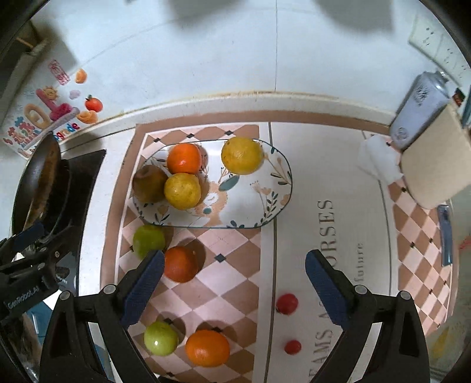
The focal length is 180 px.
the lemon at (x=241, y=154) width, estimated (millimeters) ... 63
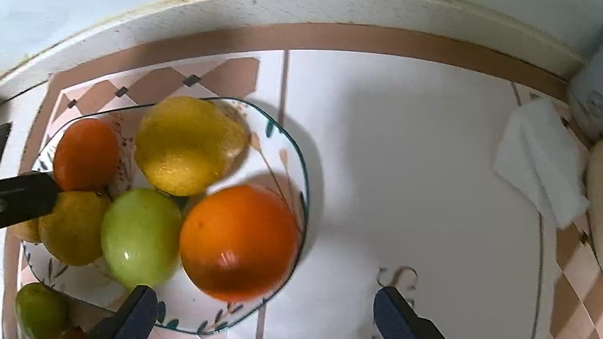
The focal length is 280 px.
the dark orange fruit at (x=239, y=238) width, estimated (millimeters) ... 61
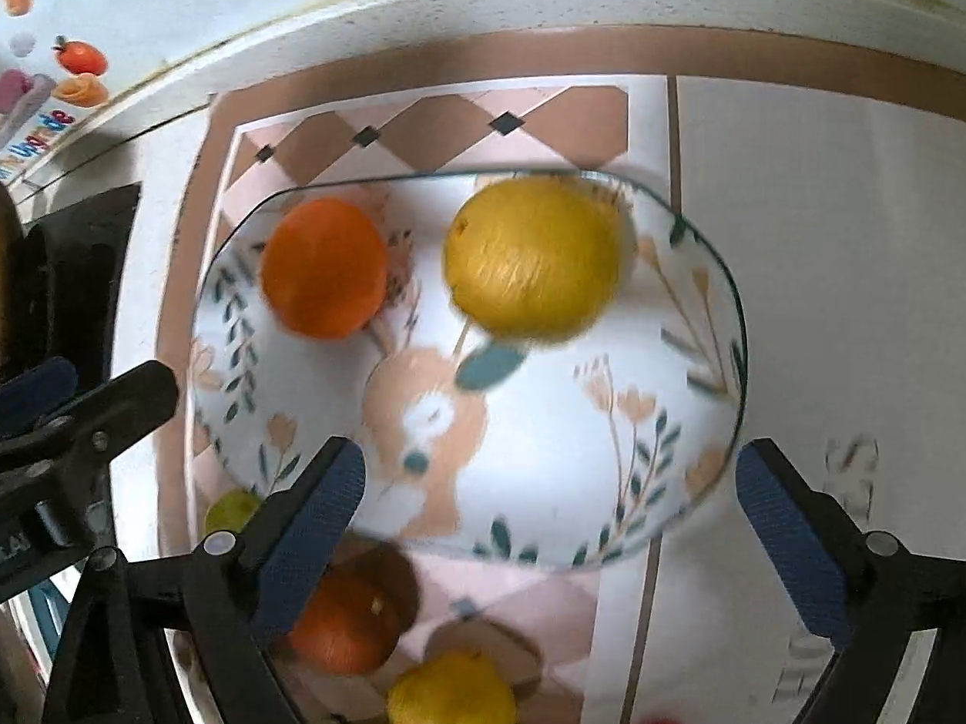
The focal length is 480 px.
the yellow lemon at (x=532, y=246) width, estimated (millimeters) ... 59
